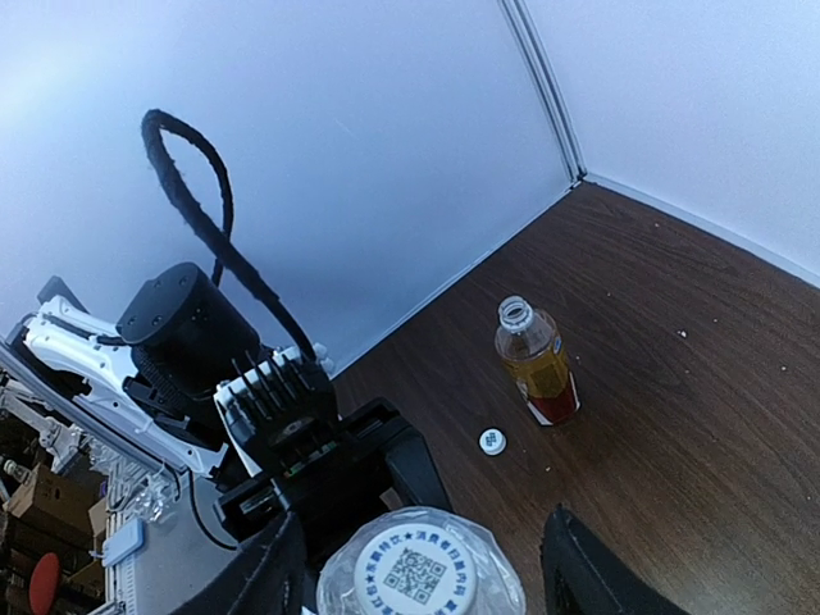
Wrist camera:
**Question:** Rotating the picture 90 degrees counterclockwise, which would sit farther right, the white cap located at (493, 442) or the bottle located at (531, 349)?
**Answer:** The white cap

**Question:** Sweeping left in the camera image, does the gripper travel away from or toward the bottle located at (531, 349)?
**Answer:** Away from

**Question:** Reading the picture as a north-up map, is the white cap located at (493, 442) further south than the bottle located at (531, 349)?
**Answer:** Yes

